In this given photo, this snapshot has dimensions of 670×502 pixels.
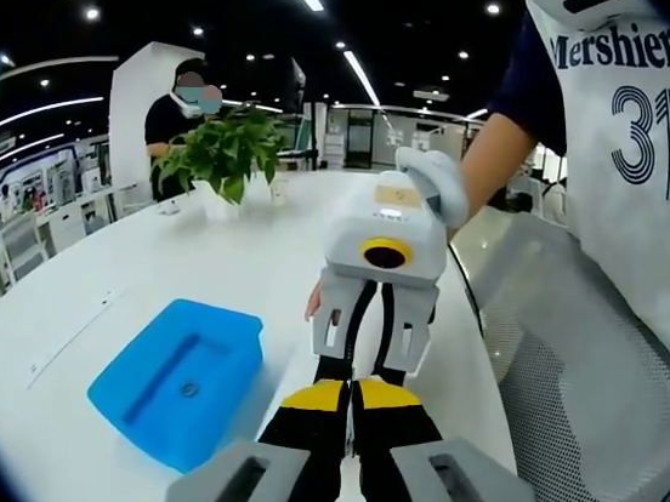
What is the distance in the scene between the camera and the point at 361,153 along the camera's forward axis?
18.279ft

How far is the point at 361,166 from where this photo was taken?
5.63 m

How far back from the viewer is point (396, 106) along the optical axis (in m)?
5.19

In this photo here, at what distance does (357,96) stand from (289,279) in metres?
5.97

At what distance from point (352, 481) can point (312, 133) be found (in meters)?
1.99

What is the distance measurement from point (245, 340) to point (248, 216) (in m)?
0.56

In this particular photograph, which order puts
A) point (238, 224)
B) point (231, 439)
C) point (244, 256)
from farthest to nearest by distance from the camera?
point (238, 224), point (244, 256), point (231, 439)

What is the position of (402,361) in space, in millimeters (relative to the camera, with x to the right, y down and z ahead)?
(44, 73, 152)

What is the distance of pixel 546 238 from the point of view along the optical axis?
0.26 meters

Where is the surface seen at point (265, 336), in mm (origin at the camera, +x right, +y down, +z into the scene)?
(-85, 102, 287)

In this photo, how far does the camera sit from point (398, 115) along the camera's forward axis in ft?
17.00

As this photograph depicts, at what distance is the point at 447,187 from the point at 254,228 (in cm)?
57.7

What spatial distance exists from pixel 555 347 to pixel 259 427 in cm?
32.6

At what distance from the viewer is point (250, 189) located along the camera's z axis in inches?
45.02

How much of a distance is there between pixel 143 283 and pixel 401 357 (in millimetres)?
461

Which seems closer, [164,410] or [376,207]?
[376,207]

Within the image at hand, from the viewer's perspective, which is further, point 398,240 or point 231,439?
point 231,439

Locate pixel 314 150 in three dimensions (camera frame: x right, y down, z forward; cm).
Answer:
(-15.7, -76.6, 184.9)

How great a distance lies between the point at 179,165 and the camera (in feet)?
1.85

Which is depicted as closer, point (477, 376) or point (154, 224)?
point (477, 376)

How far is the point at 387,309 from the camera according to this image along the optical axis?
177 millimetres

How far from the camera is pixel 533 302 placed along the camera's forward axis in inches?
10.18

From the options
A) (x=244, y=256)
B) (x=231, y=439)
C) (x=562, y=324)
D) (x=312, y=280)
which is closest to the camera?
(x=231, y=439)
